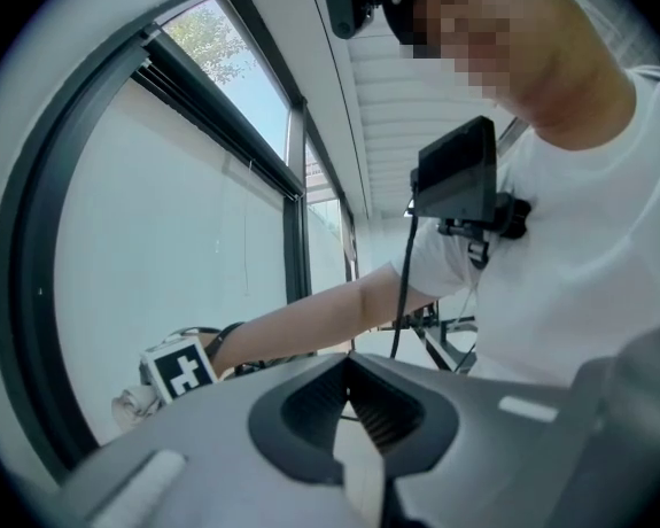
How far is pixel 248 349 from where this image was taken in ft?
0.722

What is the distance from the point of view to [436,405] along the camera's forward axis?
4.3cm

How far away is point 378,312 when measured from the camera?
276 millimetres

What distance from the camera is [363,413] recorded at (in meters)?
0.080
